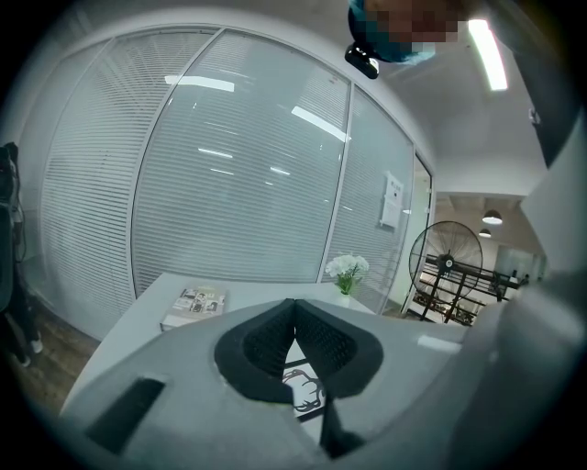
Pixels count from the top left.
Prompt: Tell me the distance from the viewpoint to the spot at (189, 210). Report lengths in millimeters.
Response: 547 millimeters.

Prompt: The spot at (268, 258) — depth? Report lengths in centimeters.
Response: 73.5 centimeters.

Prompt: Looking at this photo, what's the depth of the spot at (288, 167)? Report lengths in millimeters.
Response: 699 millimeters.

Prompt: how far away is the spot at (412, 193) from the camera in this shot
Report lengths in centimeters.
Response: 127.2 centimeters.

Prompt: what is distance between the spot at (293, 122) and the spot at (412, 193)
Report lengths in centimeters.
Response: 149.5 centimeters.

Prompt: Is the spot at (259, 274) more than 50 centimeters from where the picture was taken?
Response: Yes.

